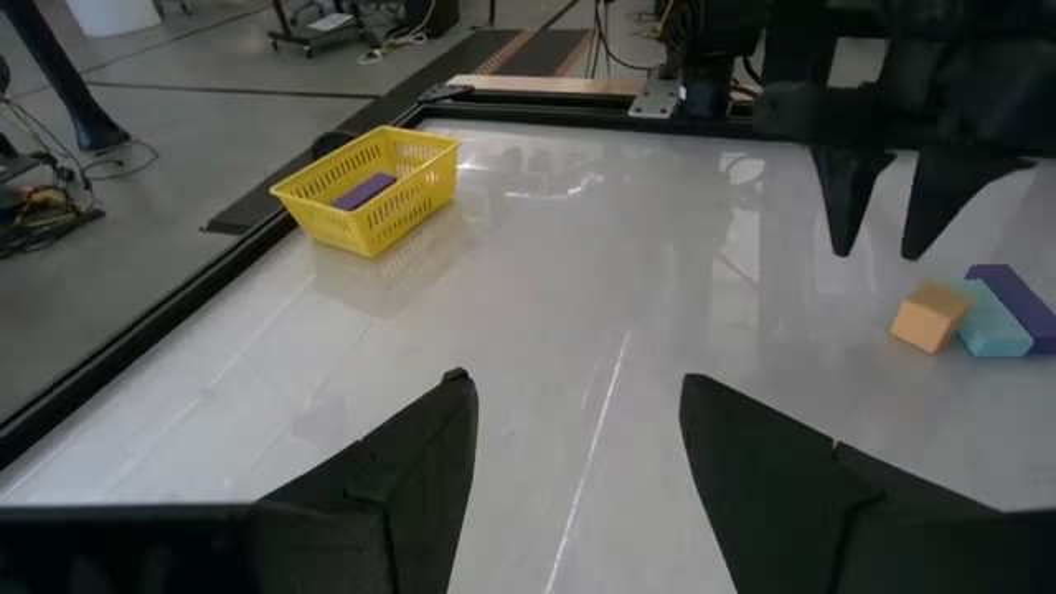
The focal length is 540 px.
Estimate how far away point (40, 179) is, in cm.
263.7
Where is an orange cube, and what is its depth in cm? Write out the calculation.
Location: (933, 311)
Endpoints: (915, 346), (945, 287)
Apparent span = √((945 − 915)² + (346 − 287)²) = 66 px
Physical span ≈ 4.3 cm
Depth = focal length × physical span / apparent span = 540 × 4.3 / 66 = 35.2 cm
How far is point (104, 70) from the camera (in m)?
4.186
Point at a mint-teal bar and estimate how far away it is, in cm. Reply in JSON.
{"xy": [995, 337], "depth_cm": 33.1}
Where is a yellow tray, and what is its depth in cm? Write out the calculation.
Location: (375, 220)
Endpoints: (306, 231), (457, 145)
Apparent span = √((457 − 306)² + (231 − 145)²) = 174 px
Physical span ≈ 16.3 cm
Depth = focal length × physical span / apparent span = 540 × 16.3 / 174 = 50.6 cm
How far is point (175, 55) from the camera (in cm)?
434.8
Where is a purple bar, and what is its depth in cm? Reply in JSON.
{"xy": [1025, 304], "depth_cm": 34.8}
